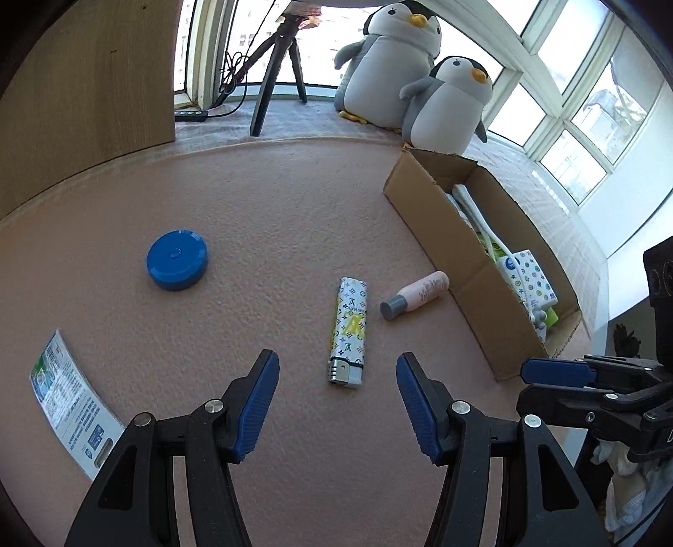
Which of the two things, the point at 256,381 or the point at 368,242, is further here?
the point at 368,242

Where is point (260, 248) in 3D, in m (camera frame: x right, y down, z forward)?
(-0.062, -0.031, 0.202)

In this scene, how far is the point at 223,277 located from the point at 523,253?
31.1 centimetres

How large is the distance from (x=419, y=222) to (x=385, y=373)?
15.3 cm

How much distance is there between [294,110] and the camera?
0.38m

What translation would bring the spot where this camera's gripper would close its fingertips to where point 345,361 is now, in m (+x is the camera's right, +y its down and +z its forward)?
(0.005, 0.013, 0.032)

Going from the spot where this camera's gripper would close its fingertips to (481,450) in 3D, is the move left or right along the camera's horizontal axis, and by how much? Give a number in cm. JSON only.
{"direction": "right", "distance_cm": 4.0}

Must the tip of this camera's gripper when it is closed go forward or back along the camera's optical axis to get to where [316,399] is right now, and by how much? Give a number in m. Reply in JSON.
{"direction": "forward", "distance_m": 0.024}

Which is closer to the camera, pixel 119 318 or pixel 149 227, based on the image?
pixel 119 318

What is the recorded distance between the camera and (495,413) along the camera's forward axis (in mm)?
181

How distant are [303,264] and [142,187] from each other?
19.8 cm

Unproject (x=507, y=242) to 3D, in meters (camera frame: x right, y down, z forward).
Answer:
(0.239, -0.063, 0.304)

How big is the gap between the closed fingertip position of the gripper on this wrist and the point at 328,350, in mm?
45

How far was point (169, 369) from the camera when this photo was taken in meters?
0.13

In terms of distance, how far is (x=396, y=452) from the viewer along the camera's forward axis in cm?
14.7

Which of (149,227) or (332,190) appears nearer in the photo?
(149,227)

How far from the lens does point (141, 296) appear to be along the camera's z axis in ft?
0.49

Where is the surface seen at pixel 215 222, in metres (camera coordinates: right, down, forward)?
(-0.106, -0.056, 0.202)

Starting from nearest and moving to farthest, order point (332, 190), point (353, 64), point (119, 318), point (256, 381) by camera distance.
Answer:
point (256, 381)
point (119, 318)
point (332, 190)
point (353, 64)

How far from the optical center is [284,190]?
0.809ft

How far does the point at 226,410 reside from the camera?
0.232ft

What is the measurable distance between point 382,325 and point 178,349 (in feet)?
0.49

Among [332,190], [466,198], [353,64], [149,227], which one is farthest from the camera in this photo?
[353,64]

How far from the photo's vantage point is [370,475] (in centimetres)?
13.5

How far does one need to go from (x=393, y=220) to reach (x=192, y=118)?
33.4 cm

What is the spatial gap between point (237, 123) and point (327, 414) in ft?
1.27

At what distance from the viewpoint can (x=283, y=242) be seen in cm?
21.2
